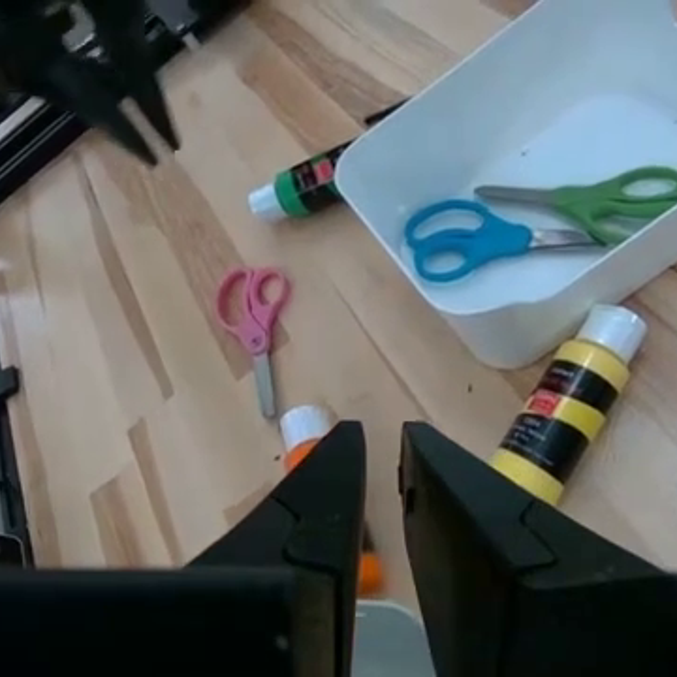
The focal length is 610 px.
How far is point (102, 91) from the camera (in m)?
0.26
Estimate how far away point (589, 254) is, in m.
0.33
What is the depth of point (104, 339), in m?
0.48
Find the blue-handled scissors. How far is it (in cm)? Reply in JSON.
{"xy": [503, 237], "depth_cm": 35.0}
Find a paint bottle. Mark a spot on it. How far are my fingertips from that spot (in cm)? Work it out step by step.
Where the fingertips would meet: pixel (385, 447), depth ≈ 10.9 cm
Paint bottle: pixel (561, 420), depth ≈ 27.2 cm
Forward = object depth - fingertip depth = 27.2 - 10.9 = 16.3 cm
Right of the fingertips ≈ 9.4 cm
Down from the fingertips ≈ 1.6 cm
Straight-line distance = sqrt(forward^2 + right^2 + down^2) = sqrt(16.3^2 + 9.4^2 + 1.6^2) = 18.9 cm
